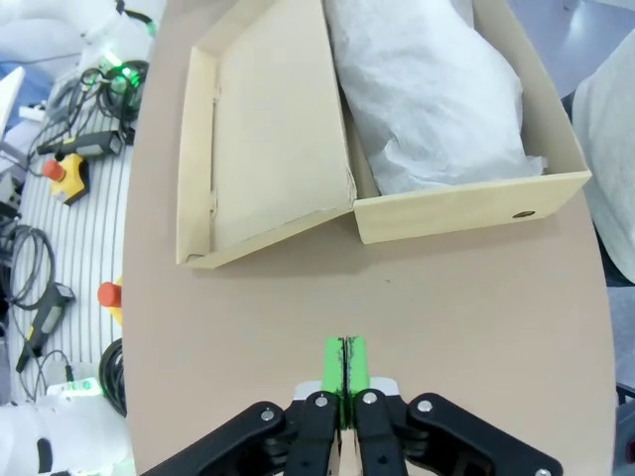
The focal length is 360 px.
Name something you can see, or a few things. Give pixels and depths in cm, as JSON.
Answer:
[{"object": "box", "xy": [377, 130], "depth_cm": 33.9}]

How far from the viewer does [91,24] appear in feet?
1.789

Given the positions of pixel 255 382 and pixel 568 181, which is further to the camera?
pixel 255 382

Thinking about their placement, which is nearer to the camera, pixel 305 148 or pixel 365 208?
pixel 365 208

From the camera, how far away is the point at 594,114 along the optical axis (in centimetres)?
35.6

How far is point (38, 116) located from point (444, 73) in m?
1.564

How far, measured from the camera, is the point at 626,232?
1.135 ft

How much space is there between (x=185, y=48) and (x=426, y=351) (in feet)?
1.935

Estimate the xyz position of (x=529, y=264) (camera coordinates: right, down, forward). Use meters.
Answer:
(0.229, 0.019, 0.341)

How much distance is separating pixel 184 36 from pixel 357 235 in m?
0.483

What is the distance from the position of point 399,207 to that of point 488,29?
308 millimetres

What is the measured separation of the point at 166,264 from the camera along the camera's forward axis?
42.7cm

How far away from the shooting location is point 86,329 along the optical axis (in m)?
0.565

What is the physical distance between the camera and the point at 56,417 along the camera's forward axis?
378 mm

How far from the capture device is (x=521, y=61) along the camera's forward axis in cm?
30.8

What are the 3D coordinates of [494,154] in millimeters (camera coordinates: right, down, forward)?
(161, -84, 291)

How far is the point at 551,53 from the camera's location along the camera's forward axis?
56.58 inches

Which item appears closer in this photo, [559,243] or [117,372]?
[559,243]
